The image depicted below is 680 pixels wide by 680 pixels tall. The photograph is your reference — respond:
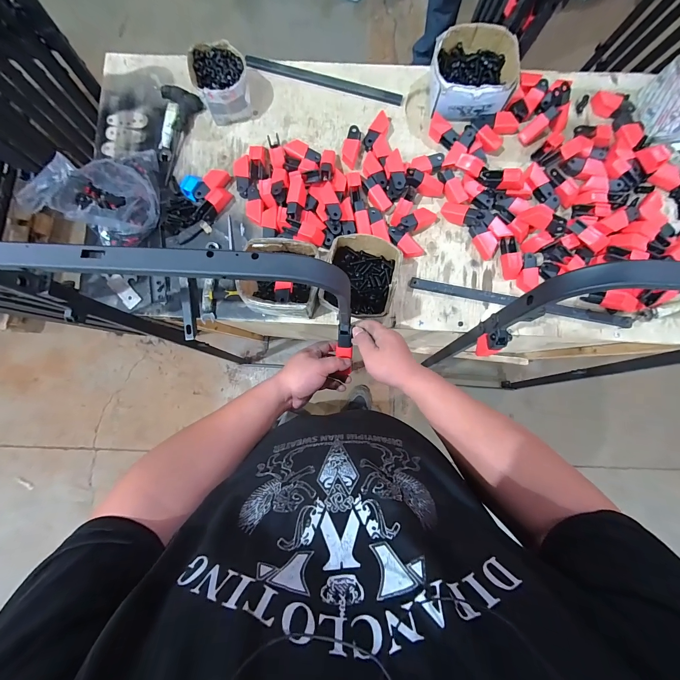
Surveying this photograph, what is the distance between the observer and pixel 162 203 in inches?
26.78

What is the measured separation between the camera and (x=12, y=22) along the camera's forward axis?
0.560 m

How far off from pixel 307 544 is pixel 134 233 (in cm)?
70.3

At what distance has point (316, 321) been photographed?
2.129 feet

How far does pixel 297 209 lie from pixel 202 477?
526 millimetres

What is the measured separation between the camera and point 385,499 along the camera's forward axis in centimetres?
25.8

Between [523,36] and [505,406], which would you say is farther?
[505,406]

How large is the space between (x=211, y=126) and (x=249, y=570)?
0.864 m

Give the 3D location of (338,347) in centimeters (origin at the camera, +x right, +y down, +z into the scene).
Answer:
(-0.2, 1.3, 51.0)

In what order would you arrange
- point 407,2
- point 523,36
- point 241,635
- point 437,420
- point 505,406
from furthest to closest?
1. point 407,2
2. point 505,406
3. point 523,36
4. point 437,420
5. point 241,635

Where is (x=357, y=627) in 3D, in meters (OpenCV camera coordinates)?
(0.011, 0.184, 0.191)

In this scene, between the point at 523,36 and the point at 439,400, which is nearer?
the point at 439,400

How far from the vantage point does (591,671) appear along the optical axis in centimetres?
15.1

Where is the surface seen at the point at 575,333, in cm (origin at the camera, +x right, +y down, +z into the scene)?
(51.7, -1.4, 65.8)

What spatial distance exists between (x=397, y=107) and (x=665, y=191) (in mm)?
659

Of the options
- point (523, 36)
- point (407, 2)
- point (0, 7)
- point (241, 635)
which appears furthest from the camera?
point (407, 2)

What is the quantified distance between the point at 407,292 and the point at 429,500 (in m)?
0.460

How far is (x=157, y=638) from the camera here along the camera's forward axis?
0.573ft

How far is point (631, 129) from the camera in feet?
2.210

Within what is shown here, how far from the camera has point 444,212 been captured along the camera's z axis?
25.82 inches

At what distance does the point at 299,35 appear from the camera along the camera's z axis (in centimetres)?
168.7

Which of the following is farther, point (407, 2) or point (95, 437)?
point (407, 2)

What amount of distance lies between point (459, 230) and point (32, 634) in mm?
798
